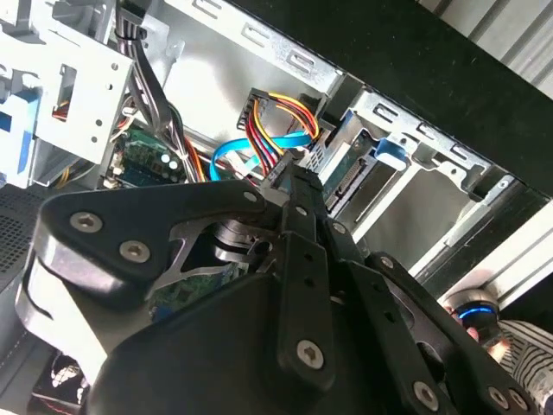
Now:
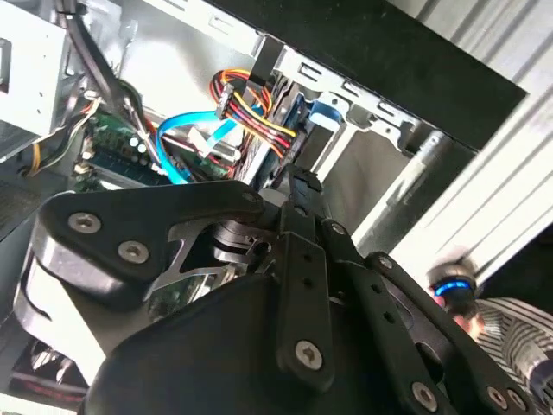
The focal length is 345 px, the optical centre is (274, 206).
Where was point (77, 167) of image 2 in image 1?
[106, 181]
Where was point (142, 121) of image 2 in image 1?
[181, 141]
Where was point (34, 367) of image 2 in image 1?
[54, 386]
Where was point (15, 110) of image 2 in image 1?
[70, 137]
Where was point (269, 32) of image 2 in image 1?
[349, 72]
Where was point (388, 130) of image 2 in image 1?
[454, 171]
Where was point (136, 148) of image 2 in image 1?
[167, 164]
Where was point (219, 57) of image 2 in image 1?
[258, 76]
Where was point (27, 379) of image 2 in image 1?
[47, 399]
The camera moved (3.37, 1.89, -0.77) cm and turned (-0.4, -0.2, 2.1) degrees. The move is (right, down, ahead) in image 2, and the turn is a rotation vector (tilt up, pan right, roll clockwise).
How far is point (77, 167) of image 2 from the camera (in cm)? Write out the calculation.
Match in image 1: (106, 181)
Lens distortion: small
Corrected for the turn = (106, 181) rotated by (0.4, 0.2, -2.1) degrees = (107, 185)
Parallax in x = 107 − 77 = 30 px
Pixels from centre = 107 − 274 = -167 px
Depth = (focal length × move right − pixels from centre × move ahead) ÷ parallax = (345 × 3.37 − (-167) × (-0.77)) ÷ 30 = (1162.65 − 128.59) ÷ 30 = 1034.06 ÷ 30 = 34.5 cm
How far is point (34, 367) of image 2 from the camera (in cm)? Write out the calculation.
Match in image 1: (54, 386)
Lens distortion: small
Corrected for the turn = (54, 386) rotated by (0.4, 0.2, -2.1) degrees = (63, 390)
Parallax in x = 63 − 34 = 29 px
Pixels from centre = 63 − 274 = -211 px
Depth = (focal length × move right − pixels from centre × move ahead) ÷ parallax = (345 × 3.37 − (-211) × (-0.77)) ÷ 29 = (1162.65 − 162.47) ÷ 29 = 1000.18 ÷ 29 = 34.5 cm
